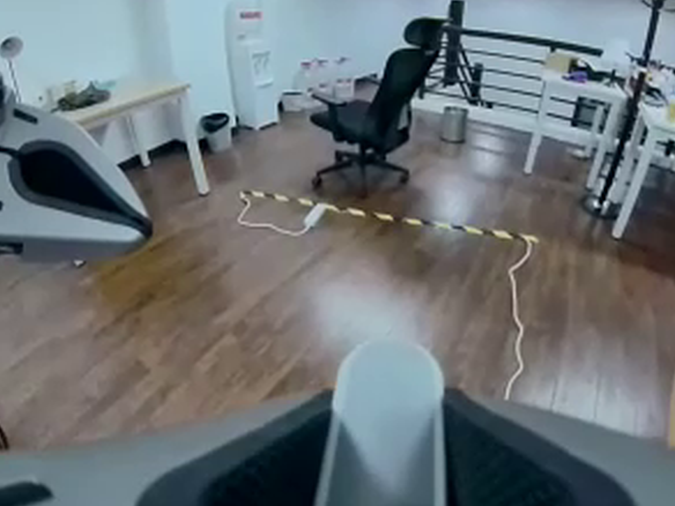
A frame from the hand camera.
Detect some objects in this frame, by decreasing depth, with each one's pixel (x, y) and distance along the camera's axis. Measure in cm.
1. black trash bin: [216, 128], 268.2 cm
2. white desk: [553, 86], 228.9 cm
3. black office chair: [380, 125], 197.0 cm
4. white desk: [128, 98], 161.0 cm

